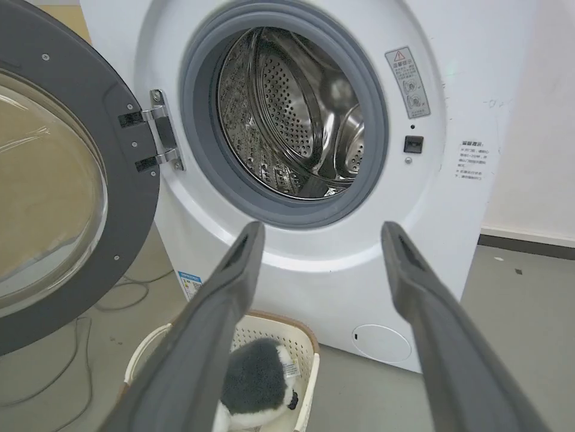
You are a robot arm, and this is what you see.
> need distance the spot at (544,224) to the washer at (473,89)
I get 74.0 cm.
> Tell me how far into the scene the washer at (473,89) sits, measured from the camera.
Roughly 28.6 cm from the viewpoint.
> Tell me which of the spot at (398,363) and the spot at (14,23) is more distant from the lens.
The spot at (398,363) is the more distant one.
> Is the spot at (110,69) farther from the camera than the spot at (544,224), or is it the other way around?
The spot at (544,224) is the farther one.
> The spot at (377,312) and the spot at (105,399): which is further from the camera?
Looks like the spot at (105,399).
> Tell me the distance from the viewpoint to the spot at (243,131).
The spot at (243,131) sits about 81.4 cm away.
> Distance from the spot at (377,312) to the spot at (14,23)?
About 64.4 cm, straight-line.
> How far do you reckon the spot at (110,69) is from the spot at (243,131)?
I'd say 40.4 cm.
